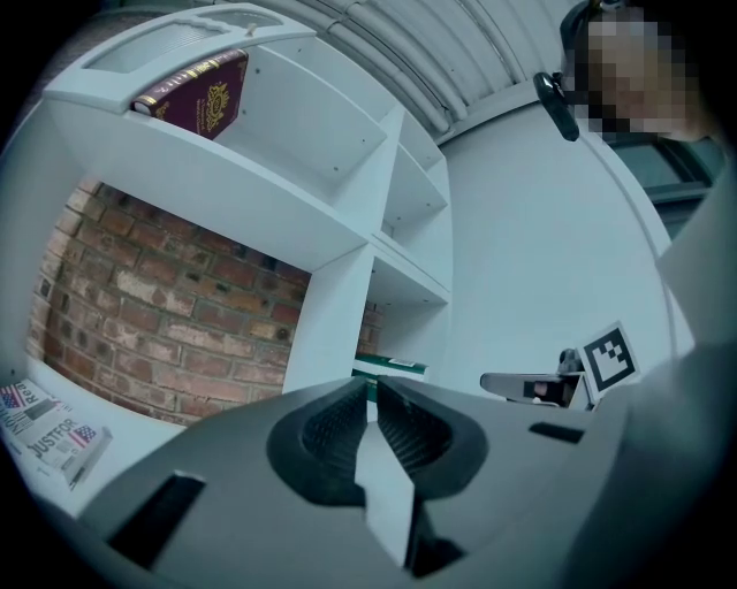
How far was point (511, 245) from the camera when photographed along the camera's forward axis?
2.028 feet

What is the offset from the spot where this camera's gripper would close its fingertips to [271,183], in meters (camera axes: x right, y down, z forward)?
(-0.122, -0.183, 0.057)

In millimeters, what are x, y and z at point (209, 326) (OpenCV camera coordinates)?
(-379, 76, 322)

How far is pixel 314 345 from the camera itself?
0.946 ft

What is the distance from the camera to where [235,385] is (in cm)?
34.1

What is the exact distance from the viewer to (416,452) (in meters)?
0.07

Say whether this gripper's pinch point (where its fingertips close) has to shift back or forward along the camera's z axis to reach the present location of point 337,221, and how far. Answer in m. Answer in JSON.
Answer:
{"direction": "forward", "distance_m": 0.114}

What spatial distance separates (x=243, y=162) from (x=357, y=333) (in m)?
0.25

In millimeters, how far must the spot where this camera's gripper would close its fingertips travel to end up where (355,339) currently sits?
118

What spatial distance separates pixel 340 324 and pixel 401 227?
1.769 feet

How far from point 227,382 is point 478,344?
83.2 cm

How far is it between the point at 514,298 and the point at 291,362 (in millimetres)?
774

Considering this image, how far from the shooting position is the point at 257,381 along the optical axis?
1.244 ft

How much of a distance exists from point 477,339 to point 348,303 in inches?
24.30

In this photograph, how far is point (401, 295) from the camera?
1.377 feet

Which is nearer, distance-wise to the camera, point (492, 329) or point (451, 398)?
point (451, 398)

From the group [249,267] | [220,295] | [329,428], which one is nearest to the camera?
[329,428]

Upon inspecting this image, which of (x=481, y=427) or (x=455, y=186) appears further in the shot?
(x=455, y=186)

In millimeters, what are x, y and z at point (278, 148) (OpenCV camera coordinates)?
(-266, -427, 386)

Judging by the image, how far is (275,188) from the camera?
174 millimetres

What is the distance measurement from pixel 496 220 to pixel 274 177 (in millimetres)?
931

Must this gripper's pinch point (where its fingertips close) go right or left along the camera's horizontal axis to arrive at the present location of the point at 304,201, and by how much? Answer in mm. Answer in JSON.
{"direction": "left", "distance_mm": 88}

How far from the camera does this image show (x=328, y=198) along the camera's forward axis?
491 mm

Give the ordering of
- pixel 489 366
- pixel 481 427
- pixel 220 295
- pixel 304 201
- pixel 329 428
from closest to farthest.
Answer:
pixel 481 427, pixel 329 428, pixel 304 201, pixel 220 295, pixel 489 366

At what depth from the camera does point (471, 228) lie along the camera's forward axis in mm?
791

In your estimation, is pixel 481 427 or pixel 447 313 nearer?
pixel 481 427

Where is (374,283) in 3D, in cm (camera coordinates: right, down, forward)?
(1.3, -2.3, 37.6)
